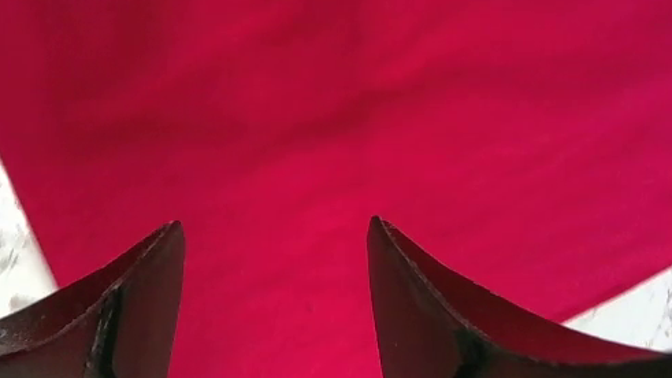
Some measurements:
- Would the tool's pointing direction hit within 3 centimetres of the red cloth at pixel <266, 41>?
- Yes.
